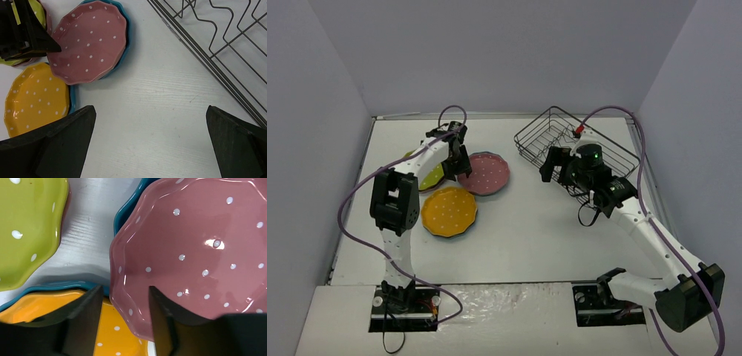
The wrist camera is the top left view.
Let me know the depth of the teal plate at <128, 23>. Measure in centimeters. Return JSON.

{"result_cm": 39}

